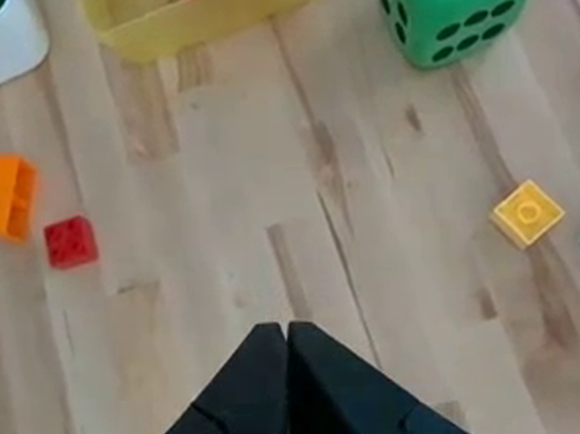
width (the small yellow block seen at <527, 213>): 0.04 m
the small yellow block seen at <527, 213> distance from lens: 0.43 m
